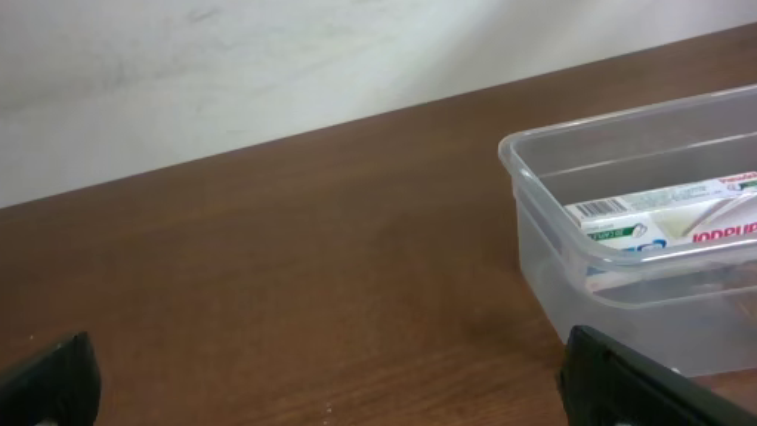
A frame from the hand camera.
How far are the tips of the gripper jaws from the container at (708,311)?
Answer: 213 mm from the fingertips.
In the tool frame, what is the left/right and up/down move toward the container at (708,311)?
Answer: Move the gripper 172 mm right and 76 mm down.
